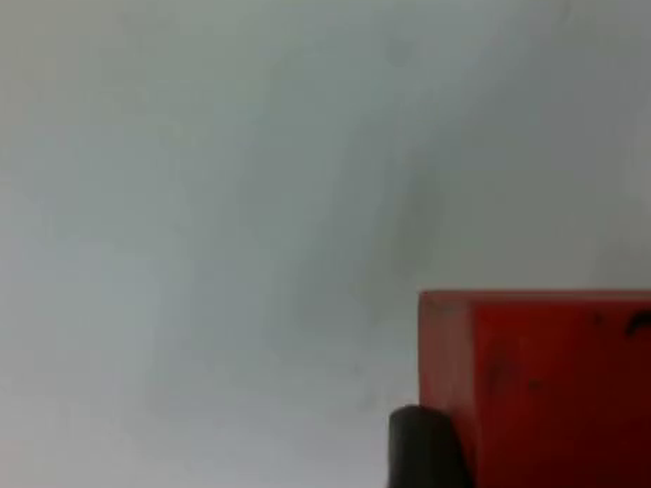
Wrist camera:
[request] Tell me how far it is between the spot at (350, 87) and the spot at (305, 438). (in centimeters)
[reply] Just about 8.6 cm.
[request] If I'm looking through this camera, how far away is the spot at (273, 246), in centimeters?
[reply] Depth: 20.8 cm.
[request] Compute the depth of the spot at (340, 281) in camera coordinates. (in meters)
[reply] Roughly 0.207 m from the viewpoint.
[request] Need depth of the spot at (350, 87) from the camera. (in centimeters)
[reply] Close to 21.2 cm.
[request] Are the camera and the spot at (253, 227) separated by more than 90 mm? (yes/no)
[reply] yes
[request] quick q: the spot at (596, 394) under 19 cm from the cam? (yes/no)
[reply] yes
